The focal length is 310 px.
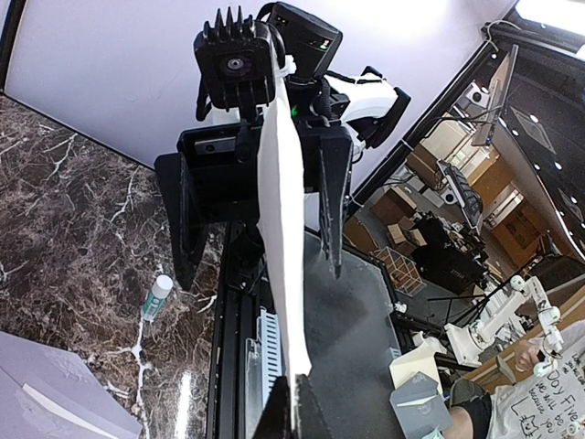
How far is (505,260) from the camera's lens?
13.323ft

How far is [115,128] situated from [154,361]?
22.03 inches

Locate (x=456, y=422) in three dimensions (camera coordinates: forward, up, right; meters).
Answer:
(0.662, -0.567, 0.483)

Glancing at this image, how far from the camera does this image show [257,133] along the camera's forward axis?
192mm

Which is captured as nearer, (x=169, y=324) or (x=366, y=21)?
(x=169, y=324)

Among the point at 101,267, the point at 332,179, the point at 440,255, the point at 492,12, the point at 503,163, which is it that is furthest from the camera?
the point at 503,163

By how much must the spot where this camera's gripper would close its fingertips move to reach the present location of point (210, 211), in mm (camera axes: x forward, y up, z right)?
(129, 61, -56)

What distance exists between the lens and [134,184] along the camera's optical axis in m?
0.600

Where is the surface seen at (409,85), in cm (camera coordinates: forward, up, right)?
(64.3, 31.3, 28.8)

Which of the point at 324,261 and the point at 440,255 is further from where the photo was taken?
the point at 440,255

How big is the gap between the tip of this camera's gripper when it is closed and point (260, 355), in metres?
0.430

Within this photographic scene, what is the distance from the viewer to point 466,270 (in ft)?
10.921

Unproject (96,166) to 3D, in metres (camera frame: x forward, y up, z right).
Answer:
(0.560, 0.111, -0.387)

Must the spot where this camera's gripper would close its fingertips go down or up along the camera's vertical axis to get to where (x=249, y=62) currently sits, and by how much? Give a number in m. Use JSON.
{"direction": "up", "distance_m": 0.130}

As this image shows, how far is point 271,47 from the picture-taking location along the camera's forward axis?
0.443 ft

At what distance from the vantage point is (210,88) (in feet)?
0.493

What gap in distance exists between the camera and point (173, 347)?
1.348ft

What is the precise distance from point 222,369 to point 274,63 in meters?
0.427

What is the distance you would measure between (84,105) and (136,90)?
0.151 metres

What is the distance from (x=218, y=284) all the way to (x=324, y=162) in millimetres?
428

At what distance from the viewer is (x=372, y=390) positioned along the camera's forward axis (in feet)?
1.856

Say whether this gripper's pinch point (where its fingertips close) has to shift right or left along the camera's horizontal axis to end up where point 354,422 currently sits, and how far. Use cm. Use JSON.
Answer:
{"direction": "right", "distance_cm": 12.4}

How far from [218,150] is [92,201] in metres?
0.425

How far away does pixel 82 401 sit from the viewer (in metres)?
0.275

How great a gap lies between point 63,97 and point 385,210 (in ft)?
11.608

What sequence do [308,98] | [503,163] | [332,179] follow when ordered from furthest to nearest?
[503,163], [308,98], [332,179]

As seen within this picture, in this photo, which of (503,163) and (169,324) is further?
(503,163)
